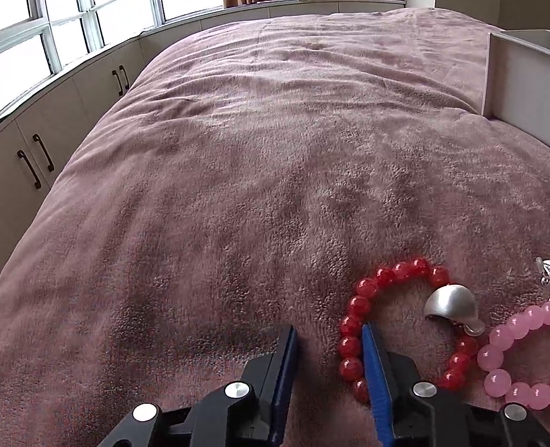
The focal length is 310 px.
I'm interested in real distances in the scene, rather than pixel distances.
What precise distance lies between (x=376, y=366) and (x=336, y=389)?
0.028 meters

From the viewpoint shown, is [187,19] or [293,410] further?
[187,19]

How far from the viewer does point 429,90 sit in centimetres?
26.9

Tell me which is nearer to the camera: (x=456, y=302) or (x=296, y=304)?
(x=456, y=302)

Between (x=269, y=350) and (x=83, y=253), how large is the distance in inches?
5.26

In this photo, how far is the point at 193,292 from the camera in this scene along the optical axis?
0.138 metres

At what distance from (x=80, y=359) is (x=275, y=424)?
10.7 cm

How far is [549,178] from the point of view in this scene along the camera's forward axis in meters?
0.160

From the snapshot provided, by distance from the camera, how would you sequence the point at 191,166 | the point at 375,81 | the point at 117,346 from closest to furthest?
the point at 117,346, the point at 191,166, the point at 375,81

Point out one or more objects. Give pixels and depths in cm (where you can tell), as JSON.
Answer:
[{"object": "pink bed blanket", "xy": [273, 193], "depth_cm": 17.7}, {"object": "red bead bracelet", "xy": [362, 312]}]

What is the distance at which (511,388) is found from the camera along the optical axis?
8.2 centimetres

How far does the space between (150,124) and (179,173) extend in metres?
0.120

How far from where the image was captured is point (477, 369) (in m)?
0.095

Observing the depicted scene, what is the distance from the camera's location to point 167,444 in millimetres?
62

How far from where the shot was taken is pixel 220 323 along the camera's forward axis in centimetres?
12.6

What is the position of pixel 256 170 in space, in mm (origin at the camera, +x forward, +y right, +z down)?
(195, -13, -34)

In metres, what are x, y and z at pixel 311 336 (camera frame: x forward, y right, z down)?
(0.118, 0.014, 0.046)

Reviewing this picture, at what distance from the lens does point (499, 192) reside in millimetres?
157
